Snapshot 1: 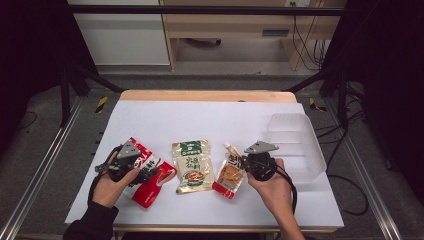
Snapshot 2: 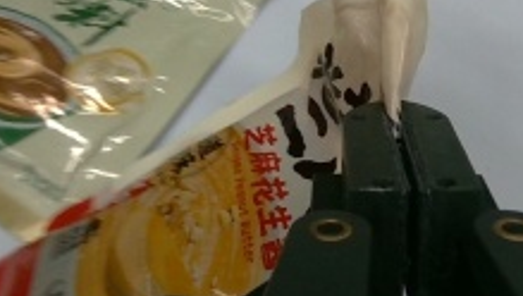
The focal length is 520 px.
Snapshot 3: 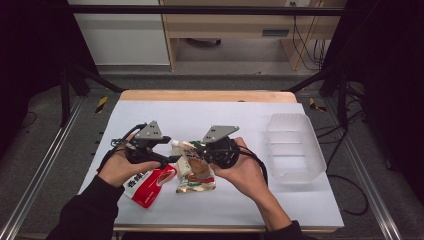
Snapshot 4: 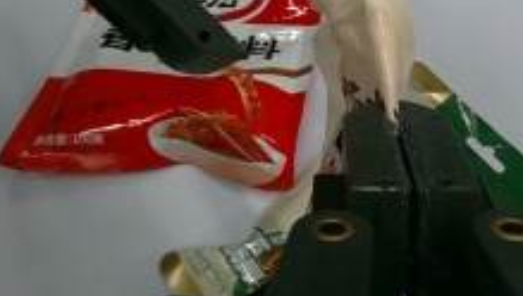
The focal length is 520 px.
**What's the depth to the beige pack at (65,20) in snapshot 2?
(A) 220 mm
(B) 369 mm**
(A)

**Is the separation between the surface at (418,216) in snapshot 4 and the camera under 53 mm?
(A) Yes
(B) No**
(B)

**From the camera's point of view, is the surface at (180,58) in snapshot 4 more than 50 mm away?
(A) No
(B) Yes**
(B)

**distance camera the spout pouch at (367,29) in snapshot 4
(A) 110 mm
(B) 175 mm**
(A)

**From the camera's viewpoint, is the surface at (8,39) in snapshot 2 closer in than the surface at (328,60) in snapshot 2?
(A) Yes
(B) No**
(B)

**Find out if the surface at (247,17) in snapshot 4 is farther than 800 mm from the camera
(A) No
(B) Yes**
(A)

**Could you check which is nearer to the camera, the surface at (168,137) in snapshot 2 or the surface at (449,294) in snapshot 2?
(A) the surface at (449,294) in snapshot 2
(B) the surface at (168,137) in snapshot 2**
(A)

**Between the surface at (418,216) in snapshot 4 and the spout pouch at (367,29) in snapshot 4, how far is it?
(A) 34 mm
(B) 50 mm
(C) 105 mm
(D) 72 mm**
(B)

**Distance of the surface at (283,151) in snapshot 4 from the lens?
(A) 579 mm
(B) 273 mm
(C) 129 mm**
(B)

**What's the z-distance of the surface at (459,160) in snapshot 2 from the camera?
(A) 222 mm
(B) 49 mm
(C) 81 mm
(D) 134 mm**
(C)

